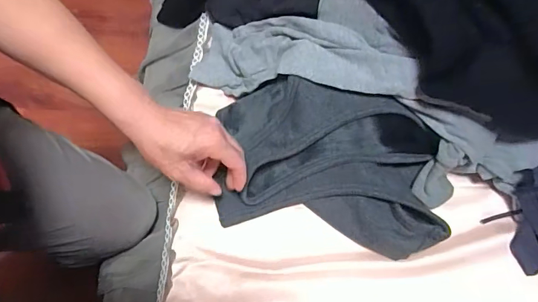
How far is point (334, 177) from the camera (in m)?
0.42
